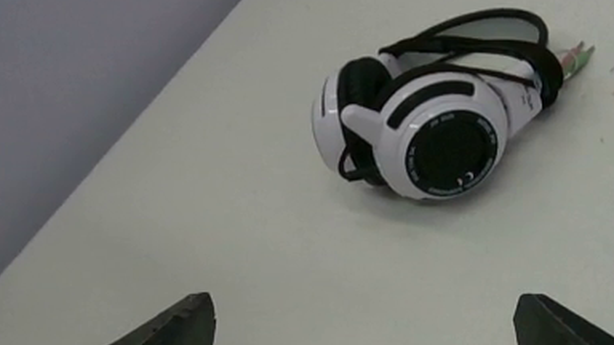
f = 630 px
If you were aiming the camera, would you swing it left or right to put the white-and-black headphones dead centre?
right
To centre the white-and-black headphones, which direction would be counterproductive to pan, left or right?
left
